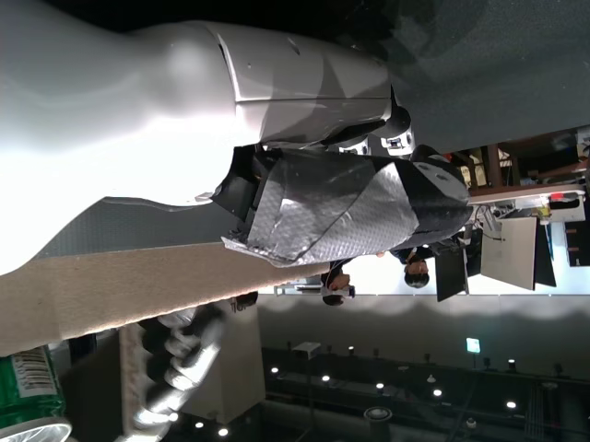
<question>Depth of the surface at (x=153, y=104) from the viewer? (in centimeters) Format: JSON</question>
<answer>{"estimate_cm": 10}</answer>
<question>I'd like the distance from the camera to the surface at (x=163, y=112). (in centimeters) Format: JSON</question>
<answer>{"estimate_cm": 10}</answer>
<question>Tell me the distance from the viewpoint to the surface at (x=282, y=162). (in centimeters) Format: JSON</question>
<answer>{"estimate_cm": 14}</answer>
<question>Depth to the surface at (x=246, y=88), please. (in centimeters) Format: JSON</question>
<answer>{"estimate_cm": 12}</answer>
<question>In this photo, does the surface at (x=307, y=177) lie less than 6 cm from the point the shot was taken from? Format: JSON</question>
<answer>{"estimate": false}</answer>
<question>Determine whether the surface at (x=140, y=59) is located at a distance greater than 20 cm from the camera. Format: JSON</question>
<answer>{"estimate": false}</answer>
